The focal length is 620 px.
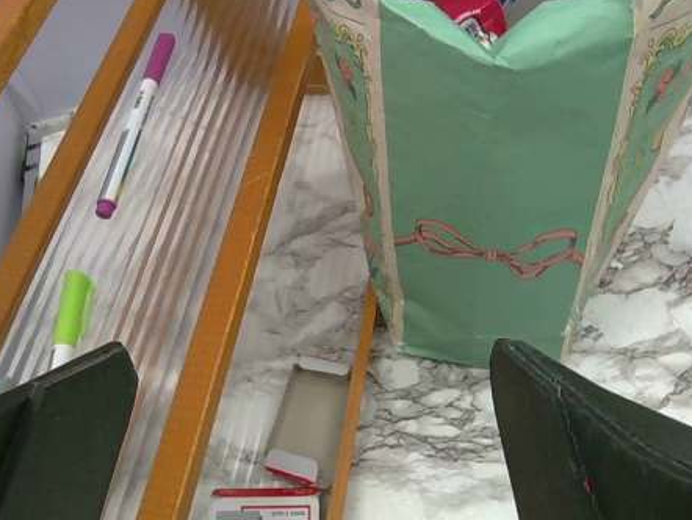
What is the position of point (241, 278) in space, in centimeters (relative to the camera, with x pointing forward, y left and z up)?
(29.5, 5.0, -0.9)

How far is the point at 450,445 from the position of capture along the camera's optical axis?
39.2 centimetres

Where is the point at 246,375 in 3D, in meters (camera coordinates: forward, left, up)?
(0.442, 0.072, -0.083)

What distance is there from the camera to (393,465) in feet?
1.28

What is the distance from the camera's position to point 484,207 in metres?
0.29

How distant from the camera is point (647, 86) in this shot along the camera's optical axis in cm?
25.3

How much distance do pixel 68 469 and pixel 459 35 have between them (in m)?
0.20

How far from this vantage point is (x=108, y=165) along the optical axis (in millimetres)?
359

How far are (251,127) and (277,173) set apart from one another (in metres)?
0.05

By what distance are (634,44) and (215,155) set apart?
223 mm

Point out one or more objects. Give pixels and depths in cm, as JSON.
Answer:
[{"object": "bag", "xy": [500, 176], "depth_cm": 27.6}, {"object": "green marker", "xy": [71, 317], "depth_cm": 29.6}, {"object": "magenta marker", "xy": [130, 130], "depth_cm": 35.7}, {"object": "red packet", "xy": [470, 3], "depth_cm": 28.0}]

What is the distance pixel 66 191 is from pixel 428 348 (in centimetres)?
24.5

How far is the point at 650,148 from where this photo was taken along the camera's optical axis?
293 mm

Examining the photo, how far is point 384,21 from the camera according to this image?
9.77 inches

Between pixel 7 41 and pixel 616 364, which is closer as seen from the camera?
pixel 7 41

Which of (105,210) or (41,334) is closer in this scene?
(41,334)

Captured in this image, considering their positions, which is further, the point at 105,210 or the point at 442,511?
the point at 442,511

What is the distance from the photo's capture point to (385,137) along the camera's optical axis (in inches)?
11.51
